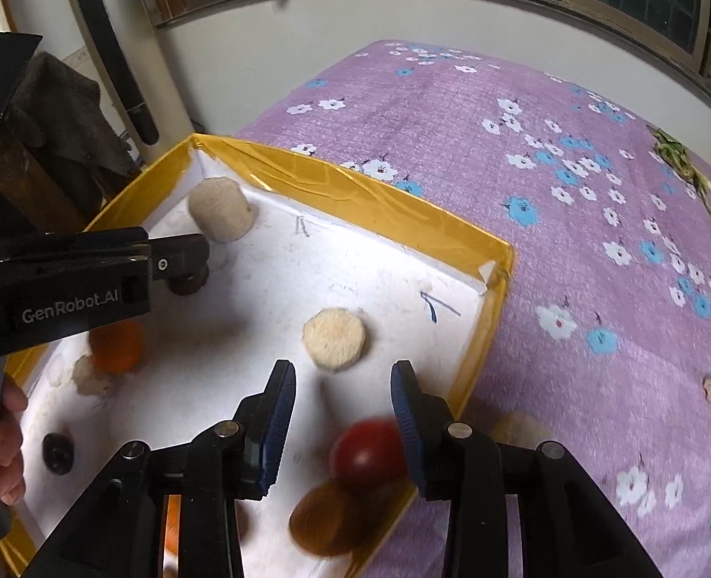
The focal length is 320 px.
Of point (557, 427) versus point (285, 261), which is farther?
point (285, 261)

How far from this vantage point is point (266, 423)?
0.08m

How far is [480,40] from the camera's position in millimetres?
757

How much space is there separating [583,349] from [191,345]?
21.5cm

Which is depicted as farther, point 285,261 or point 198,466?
point 285,261

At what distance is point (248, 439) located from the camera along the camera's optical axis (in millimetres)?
74

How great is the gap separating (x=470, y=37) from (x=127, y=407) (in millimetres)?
1206

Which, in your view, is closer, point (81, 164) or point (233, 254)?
point (233, 254)

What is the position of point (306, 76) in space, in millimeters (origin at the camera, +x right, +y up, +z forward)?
(-203, 918, 1151)

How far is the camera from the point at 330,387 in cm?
14.3

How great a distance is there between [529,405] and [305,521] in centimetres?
11.3

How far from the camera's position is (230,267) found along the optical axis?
17.9cm

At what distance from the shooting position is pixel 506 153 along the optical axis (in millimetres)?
233

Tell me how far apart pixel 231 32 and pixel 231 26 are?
3.6 centimetres

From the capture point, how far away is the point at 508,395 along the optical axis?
0.14 m

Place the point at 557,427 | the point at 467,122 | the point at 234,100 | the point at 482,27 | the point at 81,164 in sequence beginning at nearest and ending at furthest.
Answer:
the point at 557,427
the point at 467,122
the point at 81,164
the point at 482,27
the point at 234,100

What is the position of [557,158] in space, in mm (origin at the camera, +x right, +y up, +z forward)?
(185, 116, 230)

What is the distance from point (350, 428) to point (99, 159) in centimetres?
89.5

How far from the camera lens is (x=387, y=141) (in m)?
0.24

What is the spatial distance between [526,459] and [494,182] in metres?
0.20

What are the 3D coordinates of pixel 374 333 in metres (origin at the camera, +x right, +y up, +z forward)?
(0.009, -0.022, 0.156)

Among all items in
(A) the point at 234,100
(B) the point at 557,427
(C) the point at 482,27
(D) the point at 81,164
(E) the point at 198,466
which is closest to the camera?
(E) the point at 198,466

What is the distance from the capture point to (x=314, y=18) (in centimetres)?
89.2
